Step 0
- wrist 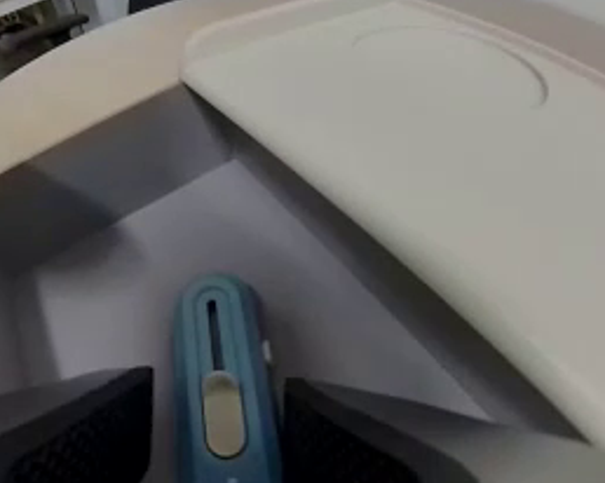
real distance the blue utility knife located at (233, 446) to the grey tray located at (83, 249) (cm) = 11.3
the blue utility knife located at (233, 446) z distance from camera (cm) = 9.2
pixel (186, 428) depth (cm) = 9.4
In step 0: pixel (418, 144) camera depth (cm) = 11.1
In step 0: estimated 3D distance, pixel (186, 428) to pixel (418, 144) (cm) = 11.0
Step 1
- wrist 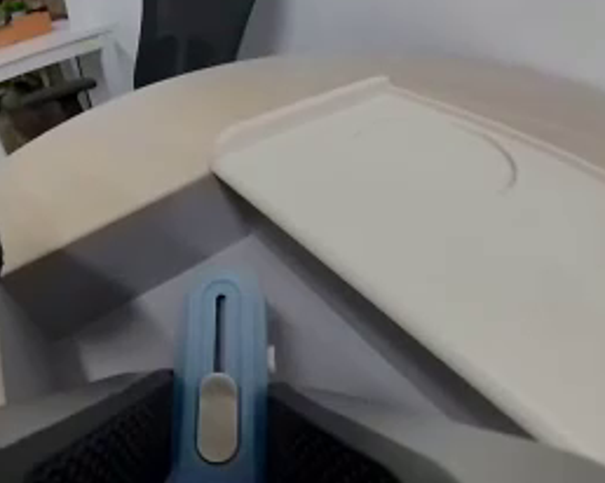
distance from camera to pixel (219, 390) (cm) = 10.5
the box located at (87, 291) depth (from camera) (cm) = 15.8
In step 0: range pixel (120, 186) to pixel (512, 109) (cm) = 16.9
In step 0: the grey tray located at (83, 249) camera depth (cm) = 14.6
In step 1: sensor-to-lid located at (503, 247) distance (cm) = 13.5
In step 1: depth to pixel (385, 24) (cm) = 67.2
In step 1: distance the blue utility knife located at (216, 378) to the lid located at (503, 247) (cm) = 11.4
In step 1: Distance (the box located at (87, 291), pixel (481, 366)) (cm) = 16.9
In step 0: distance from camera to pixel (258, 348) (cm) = 10.9
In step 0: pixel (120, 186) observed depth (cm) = 14.7
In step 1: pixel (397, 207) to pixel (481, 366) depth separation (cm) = 5.0
